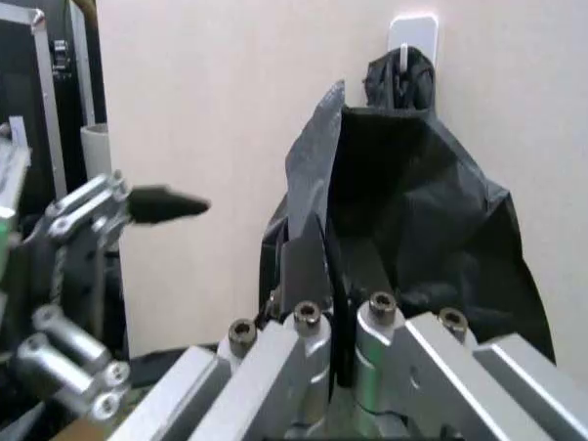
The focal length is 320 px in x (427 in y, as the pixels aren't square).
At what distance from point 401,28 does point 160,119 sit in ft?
1.415

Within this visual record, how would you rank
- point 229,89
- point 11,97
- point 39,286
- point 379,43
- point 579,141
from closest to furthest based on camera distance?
point 39,286 → point 579,141 → point 379,43 → point 229,89 → point 11,97

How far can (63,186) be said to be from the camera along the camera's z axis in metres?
1.000

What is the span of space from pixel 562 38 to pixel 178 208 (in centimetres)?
36.6

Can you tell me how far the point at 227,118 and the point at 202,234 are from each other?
167mm

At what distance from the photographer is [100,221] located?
0.223m

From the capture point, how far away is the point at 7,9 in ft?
2.834

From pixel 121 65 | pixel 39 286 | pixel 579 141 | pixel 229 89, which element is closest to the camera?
pixel 39 286

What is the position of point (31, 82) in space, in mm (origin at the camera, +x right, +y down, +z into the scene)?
(-770, -303, 912)

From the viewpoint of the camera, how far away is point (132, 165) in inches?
25.48

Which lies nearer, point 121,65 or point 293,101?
point 293,101

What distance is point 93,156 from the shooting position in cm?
99.9

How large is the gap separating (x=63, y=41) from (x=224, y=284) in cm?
100.9

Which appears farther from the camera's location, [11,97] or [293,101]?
[11,97]

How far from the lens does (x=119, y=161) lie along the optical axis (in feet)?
2.183

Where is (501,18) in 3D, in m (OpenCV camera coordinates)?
(0.205, -0.149, 0.315)

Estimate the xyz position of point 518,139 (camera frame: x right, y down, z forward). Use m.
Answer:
(0.227, -0.062, 0.324)

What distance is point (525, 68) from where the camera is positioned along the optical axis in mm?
312

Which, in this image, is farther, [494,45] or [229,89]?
[229,89]

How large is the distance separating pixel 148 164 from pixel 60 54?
78.4 cm

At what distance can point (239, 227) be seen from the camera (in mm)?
526

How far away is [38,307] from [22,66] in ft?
3.344

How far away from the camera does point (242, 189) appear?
20.09 inches
